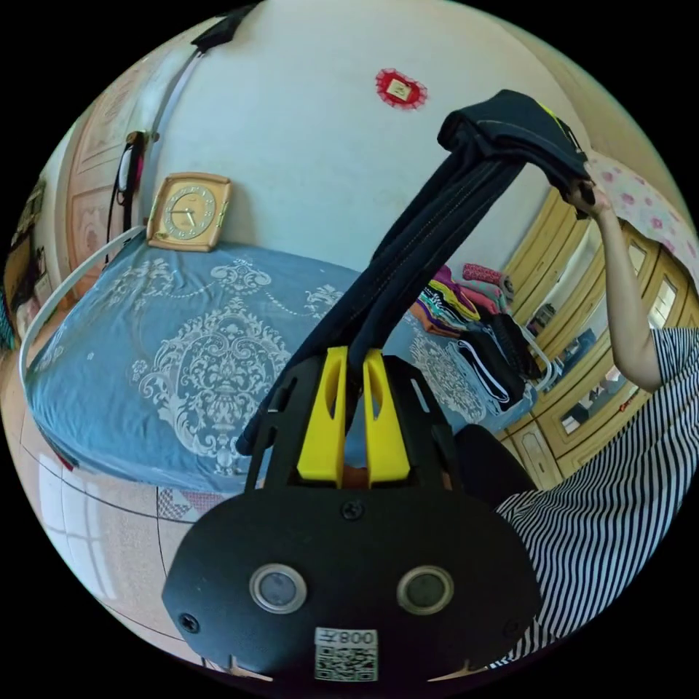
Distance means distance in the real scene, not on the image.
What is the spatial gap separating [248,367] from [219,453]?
21.3cm

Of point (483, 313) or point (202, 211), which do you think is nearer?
point (202, 211)

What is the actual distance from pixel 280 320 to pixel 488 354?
2.777 feet

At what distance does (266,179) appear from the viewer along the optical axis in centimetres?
67.8

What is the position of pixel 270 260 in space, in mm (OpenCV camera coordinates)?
(-382, -439, 849)

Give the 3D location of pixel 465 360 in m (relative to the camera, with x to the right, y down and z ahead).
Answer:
(0.513, 0.024, 0.847)

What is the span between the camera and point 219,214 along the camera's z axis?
655mm

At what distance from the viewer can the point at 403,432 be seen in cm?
7.4

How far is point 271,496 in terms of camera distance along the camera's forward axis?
4.9 centimetres

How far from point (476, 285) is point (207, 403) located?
1.48 meters

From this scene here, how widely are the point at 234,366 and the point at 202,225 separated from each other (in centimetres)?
75.1

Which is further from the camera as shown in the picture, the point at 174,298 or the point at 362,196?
the point at 362,196

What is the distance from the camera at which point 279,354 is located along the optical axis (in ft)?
1.70

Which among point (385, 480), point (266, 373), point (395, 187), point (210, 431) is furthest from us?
point (395, 187)

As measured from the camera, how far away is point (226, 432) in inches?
13.03

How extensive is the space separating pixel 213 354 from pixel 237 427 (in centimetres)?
19.7

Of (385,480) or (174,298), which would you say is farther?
(174,298)

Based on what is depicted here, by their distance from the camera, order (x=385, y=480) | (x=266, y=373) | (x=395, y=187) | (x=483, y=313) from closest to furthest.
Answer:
1. (x=385, y=480)
2. (x=266, y=373)
3. (x=395, y=187)
4. (x=483, y=313)

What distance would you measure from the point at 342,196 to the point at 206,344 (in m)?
0.91

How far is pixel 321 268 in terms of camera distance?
988 mm

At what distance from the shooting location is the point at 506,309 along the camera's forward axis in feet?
3.74

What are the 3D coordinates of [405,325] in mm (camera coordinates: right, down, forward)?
(246, -137, 921)

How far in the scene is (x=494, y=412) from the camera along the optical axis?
2.327ft
